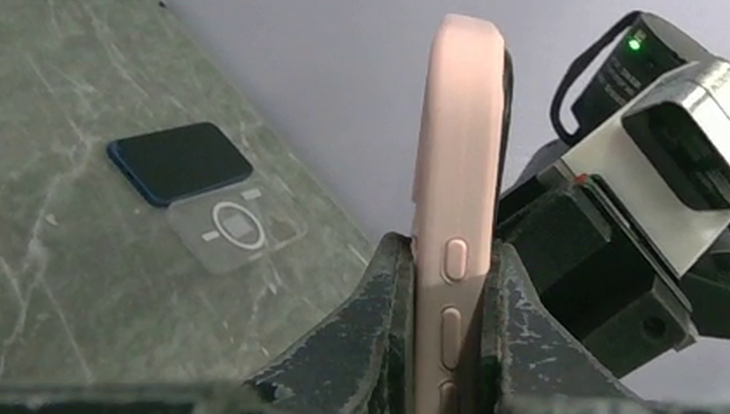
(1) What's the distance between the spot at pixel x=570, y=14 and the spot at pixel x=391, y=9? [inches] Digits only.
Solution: 8
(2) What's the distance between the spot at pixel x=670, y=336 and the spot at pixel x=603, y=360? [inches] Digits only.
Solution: 1
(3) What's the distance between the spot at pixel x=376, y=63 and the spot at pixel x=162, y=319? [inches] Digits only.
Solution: 16
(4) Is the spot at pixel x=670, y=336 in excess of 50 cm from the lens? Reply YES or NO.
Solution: NO
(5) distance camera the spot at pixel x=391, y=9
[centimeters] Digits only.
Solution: 86
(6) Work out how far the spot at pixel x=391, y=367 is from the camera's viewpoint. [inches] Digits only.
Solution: 3
